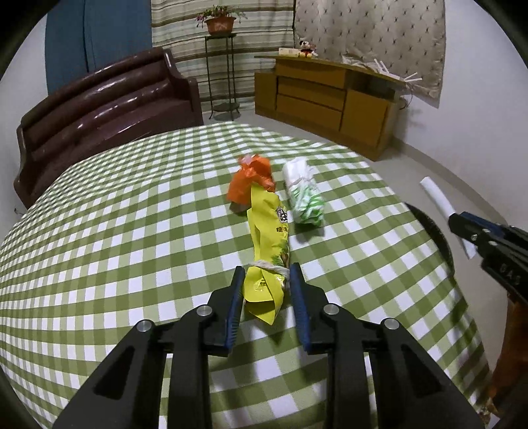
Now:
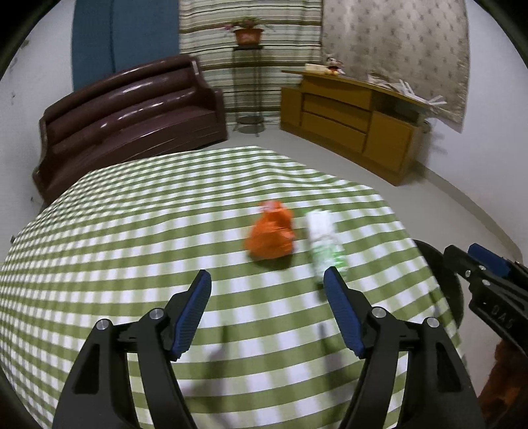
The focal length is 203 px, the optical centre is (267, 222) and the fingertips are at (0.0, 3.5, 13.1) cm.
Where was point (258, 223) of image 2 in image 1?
[236, 175]
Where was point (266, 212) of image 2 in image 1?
[244, 162]
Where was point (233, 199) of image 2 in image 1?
[212, 164]
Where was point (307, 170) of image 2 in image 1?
[283, 137]
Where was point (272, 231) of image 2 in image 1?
[251, 175]
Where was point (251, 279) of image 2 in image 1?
[235, 228]
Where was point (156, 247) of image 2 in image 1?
[140, 213]
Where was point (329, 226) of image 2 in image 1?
[304, 170]
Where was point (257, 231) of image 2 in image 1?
[235, 180]
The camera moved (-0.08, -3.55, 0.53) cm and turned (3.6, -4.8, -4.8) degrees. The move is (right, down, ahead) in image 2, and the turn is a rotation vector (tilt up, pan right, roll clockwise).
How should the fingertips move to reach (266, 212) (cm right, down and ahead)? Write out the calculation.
Same point in image 1: (244, 162)
Lens distortion: small
Corrected for the turn = (244, 162) rotated by (-3.6, 4.8, 4.8) degrees = (266, 175)
Disparity in y = 175 - 212 = -37 px
Pixels from centre = 175 - 222 = -47 px
Depth = (focal length * move down - pixels from centre * move ahead) / disparity = (203 * (-3.55) - (-47) * 0.53) / (-37) = (-720.65 - (-24.91)) / (-37) = -695.74 / (-37) = 18.8 cm
Right of the camera = (x - centre x) * depth / focal length = (266 - 267) * 18.8 / 203 = -0.1 cm
Down from the camera = (y - centre y) * depth / focal length = (212 - 222) * 18.8 / 203 = -0.9 cm
Offset = (right, down, depth) - fingertips = (-0.1, -0.9, 18.8) - (0.0, 3.5, 13.1) = (-0.1, -4.4, 5.7) cm
Between the fingers? no
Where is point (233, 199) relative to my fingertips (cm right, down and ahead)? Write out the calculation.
Same point in image 1: (212, 164)
Lens distortion: too large to triangulate
Depth by eye ~ 25.3 cm
Right of the camera = (x - centre x) * depth / focal length = (233 - 267) * 25.3 / 203 = -4.2 cm
Down from the camera = (y - centre y) * depth / focal length = (199 - 222) * 25.3 / 203 = -2.9 cm
Offset = (right, down, depth) - fingertips = (-4.2, -2.9, 25.3) - (0.0, 3.5, 13.1) = (-4.2, -6.4, 12.2) cm
Between the fingers? no
